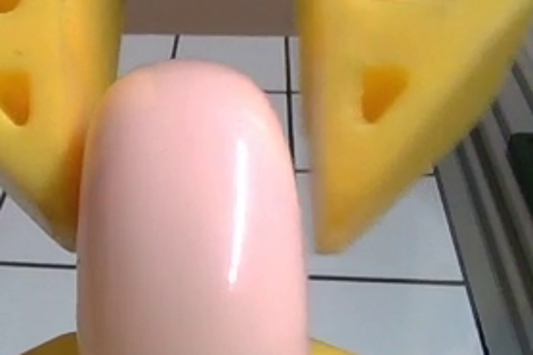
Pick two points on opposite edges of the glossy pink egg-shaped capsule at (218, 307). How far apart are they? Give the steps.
True span: about 2.0 cm
Edges: (79, 307), (306, 307)
Span in the image = 306 - 79 = 227 px
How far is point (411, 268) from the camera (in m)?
0.457
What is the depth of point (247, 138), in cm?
6.8
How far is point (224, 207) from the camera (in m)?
0.064
